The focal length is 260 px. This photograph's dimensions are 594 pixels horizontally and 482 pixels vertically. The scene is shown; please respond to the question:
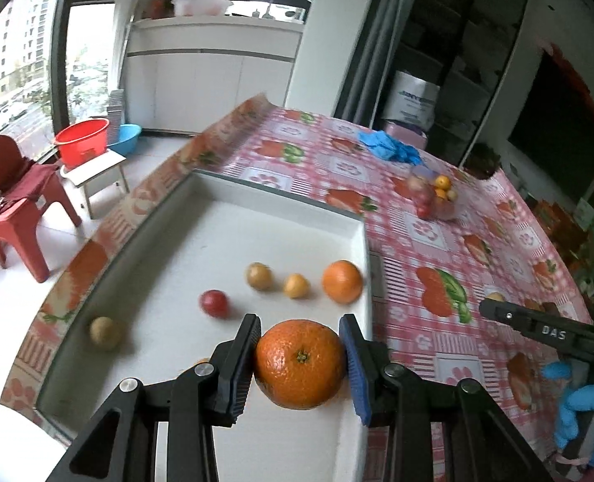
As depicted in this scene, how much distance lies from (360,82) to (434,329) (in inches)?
51.37

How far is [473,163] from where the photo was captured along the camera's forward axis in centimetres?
175.2

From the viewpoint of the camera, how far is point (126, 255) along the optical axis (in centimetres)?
17.9

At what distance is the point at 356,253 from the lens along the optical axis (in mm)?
283

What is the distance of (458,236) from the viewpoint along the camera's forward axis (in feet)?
1.27

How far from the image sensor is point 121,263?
173mm

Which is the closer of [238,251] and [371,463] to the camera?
[371,463]

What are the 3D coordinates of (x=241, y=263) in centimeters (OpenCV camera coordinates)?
(-5.3, 2.1, 24.0)

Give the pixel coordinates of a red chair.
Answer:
[27,232]

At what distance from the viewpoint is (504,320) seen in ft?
0.53

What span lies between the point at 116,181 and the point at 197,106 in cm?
70.3

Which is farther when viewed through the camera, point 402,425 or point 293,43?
point 293,43

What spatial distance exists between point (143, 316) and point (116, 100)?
166.0cm

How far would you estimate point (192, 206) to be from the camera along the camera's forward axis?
0.28 metres

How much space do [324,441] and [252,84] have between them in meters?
1.57

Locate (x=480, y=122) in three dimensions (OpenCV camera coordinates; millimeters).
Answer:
(1369, -917, 1432)

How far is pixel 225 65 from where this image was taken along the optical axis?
1.20 metres

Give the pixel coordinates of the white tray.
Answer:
[358, 428]

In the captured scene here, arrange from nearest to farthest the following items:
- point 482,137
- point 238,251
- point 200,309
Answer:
point 200,309 → point 238,251 → point 482,137
